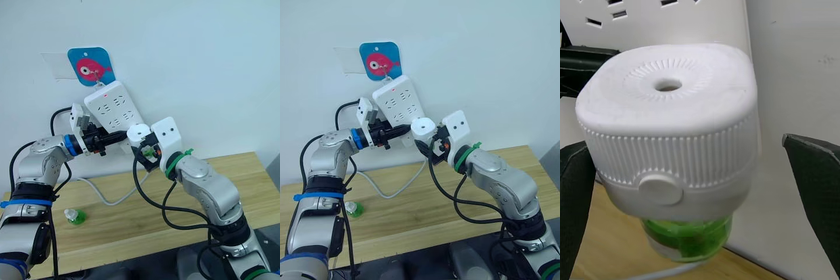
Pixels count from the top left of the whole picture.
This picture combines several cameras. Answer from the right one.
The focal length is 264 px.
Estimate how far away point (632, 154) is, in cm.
7.3
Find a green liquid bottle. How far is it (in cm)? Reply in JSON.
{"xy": [687, 237], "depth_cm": 10.1}
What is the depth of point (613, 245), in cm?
29.4
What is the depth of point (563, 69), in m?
0.125
